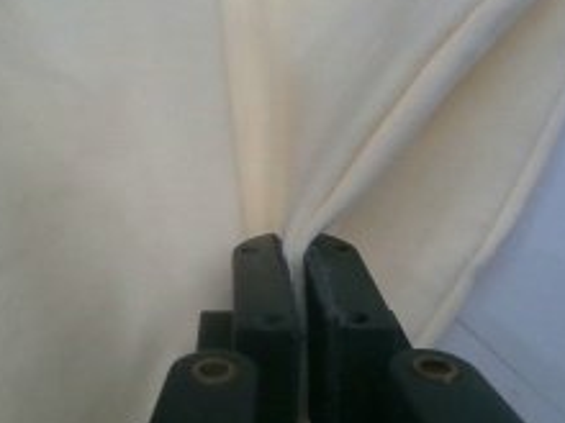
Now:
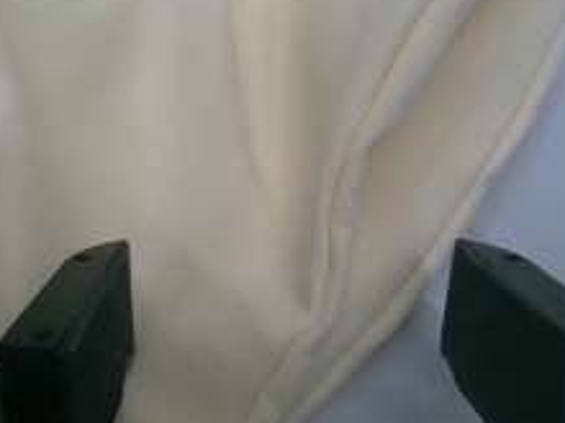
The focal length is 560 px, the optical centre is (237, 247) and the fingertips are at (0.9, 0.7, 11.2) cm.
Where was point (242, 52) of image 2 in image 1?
[233, 131]
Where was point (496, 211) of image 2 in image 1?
[483, 303]
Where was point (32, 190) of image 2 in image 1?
out of view
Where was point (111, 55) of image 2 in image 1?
[103, 128]
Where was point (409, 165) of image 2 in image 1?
[396, 255]
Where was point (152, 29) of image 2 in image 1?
[145, 104]
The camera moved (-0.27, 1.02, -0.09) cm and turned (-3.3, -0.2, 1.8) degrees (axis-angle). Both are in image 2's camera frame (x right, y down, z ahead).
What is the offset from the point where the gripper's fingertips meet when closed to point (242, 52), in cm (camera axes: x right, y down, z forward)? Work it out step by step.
Same point in image 1: (233, 131)
Lens distortion: small
With the camera's turn undone = (233, 131) rotated by (3.3, 0.2, -1.8) degrees = (231, 97)
Parallax in y = 97 - 52 = 45 px
Pixels from centre = 97 - 247 = -150 px
Depth = (focal length * move down - pixels from centre * move ahead) / parallax = (560 * 1.02 - (-150) * (-0.09)) / 45 = (571.2 - 13.5) / 45 = 557.7 / 45 = 12.4 cm
Right of the camera = (x - centre x) * depth / focal length = (242 - 237) * 12.4 / 560 = 0.1 cm
Down from the camera = (y - centre y) * depth / focal length = (52 - 247) * 12.4 / 560 = -4.3 cm
Offset = (right, down, depth) - fingertips = (0.1, -4.3, 12.4) - (0.9, 0.7, 11.2) = (-0.8, -5.0, 1.2) cm
Would closing now pinch that exact spot? no
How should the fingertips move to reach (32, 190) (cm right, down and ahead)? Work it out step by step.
Same point in image 1: out of view, so can't triangulate
Depth by eye: about 11.7 cm
Right of the camera = (x - centre x) * depth / focal length = (32 - 237) * 11.7 / 560 = -4.3 cm
Down from the camera = (y - centre y) * depth / focal length = (190 - 247) * 11.7 / 560 = -1.2 cm
Offset = (right, down, depth) - fingertips = (-4.3, -1.2, 11.7) - (0.9, 0.7, 11.2) = (-5.2, -1.9, 0.5) cm
Would closing now pinch that exact spot? no
